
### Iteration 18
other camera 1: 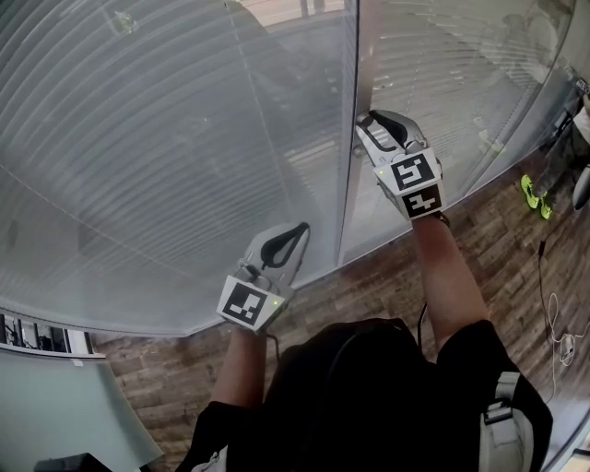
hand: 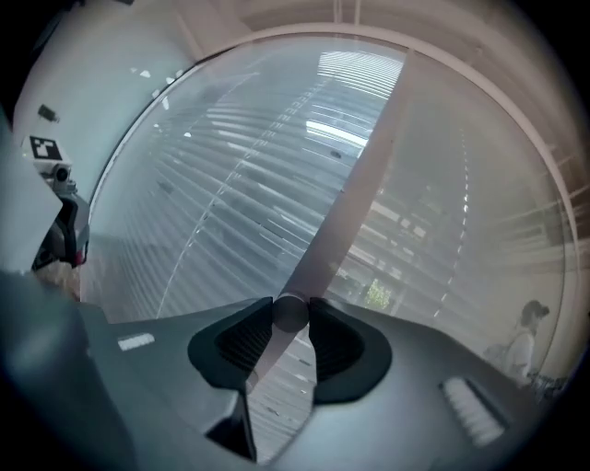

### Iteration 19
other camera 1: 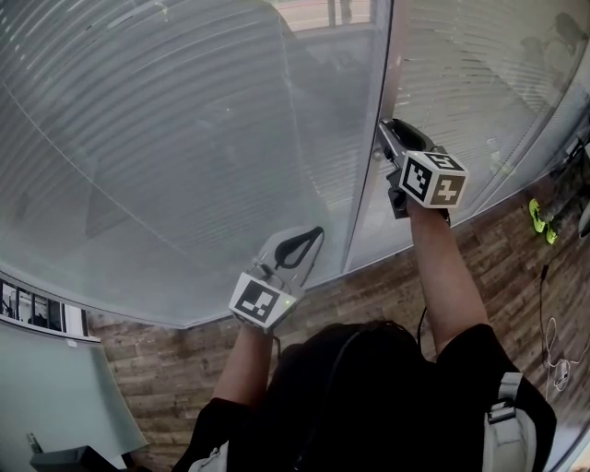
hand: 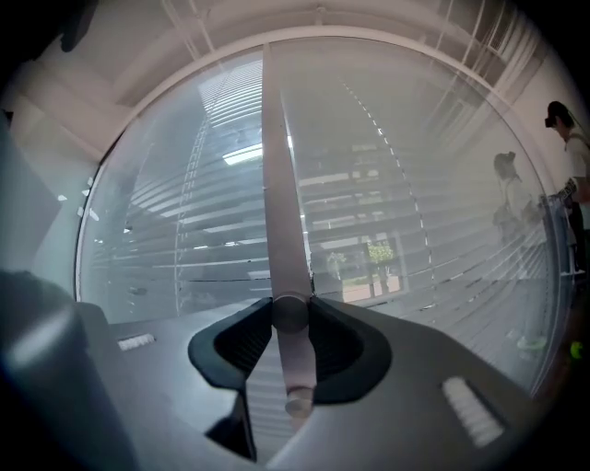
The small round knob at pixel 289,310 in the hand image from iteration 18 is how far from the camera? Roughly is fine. about 94 millimeters
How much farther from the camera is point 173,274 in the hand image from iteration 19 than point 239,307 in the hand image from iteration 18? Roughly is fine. 98 millimeters
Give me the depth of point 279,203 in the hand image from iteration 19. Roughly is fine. about 117 millimeters
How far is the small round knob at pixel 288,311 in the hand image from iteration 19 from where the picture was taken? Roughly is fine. about 97 millimeters
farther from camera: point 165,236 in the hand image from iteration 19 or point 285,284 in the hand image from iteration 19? point 165,236 in the hand image from iteration 19
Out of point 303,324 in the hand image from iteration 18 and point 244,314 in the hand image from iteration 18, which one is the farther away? point 303,324 in the hand image from iteration 18
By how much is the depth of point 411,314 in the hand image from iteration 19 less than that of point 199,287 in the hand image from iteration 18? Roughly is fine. 51 millimeters
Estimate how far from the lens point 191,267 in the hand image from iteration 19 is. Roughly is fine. about 174 millimeters
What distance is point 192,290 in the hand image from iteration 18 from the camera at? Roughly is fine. about 170 millimeters
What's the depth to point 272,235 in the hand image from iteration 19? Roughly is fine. about 113 millimeters
